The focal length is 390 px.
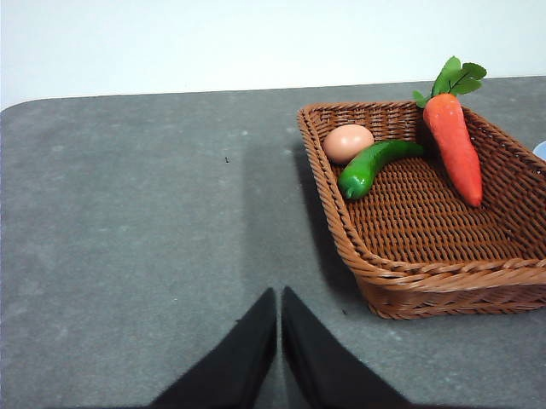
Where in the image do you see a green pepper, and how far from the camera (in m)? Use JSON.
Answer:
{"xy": [375, 164], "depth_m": 0.384}

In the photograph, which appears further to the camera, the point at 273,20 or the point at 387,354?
the point at 273,20

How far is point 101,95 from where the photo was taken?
678 mm

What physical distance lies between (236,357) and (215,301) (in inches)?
8.14

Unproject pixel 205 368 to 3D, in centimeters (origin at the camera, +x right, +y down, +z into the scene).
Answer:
(-1.5, 3.2, 7.7)

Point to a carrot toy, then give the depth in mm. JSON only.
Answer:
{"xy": [454, 145], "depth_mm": 383}

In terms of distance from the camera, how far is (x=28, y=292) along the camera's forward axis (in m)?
0.29

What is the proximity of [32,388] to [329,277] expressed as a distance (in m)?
0.20

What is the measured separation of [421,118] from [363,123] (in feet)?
0.22

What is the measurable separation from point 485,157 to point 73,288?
38.2 centimetres

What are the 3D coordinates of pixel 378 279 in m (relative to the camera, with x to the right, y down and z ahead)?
(0.054, 0.041, 0.213)

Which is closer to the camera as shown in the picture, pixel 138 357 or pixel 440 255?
pixel 138 357

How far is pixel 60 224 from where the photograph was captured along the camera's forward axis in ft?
1.18

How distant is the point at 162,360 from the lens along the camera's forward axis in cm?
24.0

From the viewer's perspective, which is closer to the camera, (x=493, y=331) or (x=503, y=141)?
(x=493, y=331)

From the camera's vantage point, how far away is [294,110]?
24.38 inches

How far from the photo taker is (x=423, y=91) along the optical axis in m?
0.70

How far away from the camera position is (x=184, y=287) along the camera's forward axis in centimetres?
29.2

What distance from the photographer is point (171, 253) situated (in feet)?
1.07
